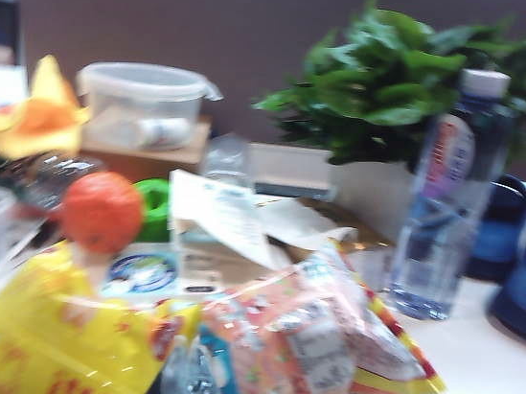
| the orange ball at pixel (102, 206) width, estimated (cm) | 7.2 |
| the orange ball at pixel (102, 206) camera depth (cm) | 38.7 |
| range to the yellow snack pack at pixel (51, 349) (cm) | 25.2 |
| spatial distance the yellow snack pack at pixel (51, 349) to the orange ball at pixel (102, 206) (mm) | 156 |
